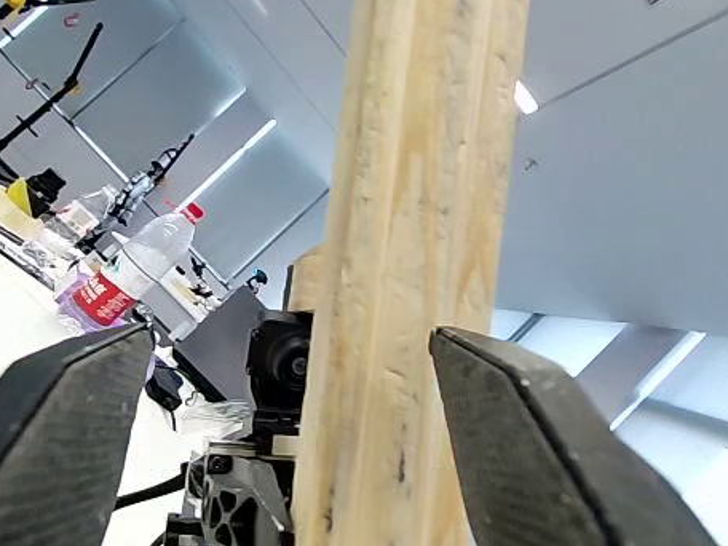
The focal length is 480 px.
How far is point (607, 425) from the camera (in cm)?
6.1
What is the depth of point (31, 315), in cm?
77.5
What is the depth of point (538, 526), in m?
0.06
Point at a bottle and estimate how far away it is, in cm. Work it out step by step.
Pixel: (99, 299)
Endpoints: (120, 249), (151, 285)
Span in the image = sqrt((151 - 120)**2 + (285 - 249)**2) = 48 px
Actual span ~ 8.2 cm
Distance from the camera = focal length * actual span / span in the image = 480 * 8.2 / 48 = 82.0 cm
